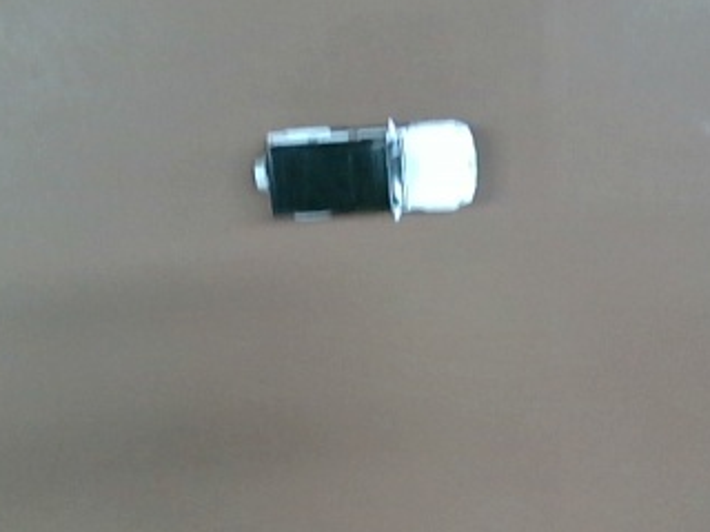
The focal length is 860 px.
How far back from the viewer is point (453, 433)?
0.576 m

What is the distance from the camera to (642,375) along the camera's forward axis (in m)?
0.555

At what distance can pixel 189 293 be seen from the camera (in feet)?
1.892

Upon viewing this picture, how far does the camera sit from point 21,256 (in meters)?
0.583

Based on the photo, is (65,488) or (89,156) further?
(65,488)

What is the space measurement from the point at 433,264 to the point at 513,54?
13.9 cm

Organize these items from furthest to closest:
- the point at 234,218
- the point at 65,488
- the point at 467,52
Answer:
the point at 65,488 > the point at 234,218 > the point at 467,52

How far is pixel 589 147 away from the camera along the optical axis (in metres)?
0.531

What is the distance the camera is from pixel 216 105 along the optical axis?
55.1cm

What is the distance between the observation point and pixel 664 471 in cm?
56.6

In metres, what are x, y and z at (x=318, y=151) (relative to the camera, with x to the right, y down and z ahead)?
(-0.021, -0.066, 0.516)

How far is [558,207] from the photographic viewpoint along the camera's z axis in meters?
0.540

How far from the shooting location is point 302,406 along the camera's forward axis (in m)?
0.584

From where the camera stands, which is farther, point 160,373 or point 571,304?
point 160,373

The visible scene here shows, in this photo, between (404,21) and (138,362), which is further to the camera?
(138,362)

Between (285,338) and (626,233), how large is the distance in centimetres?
23.2

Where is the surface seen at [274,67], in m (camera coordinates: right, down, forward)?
(-0.049, -0.121, 0.543)

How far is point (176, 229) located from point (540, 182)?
0.235 m

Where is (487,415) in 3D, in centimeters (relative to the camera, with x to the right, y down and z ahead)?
(8.9, 10.1, 57.2)

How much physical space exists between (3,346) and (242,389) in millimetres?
164

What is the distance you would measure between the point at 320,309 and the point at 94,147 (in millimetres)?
175

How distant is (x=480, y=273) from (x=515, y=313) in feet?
0.116

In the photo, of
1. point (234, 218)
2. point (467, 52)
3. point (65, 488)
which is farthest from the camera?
point (65, 488)
